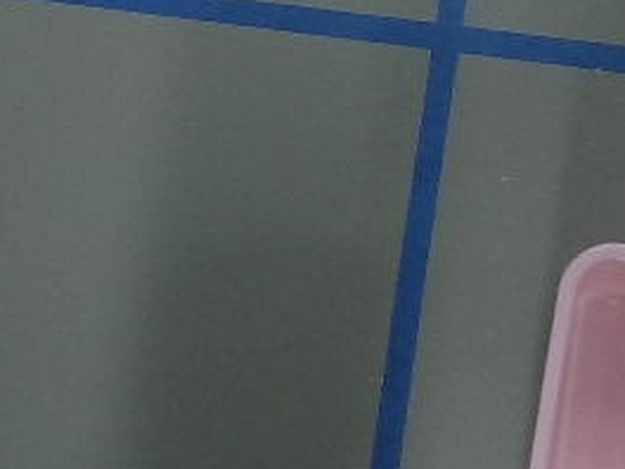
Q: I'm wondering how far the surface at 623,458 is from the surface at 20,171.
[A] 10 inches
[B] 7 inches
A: A
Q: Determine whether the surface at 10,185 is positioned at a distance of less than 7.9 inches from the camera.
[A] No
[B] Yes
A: A
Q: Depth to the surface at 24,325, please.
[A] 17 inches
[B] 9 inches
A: A
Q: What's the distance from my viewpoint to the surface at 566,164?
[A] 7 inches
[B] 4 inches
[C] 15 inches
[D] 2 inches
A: C
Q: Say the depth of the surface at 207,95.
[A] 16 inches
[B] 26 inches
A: A
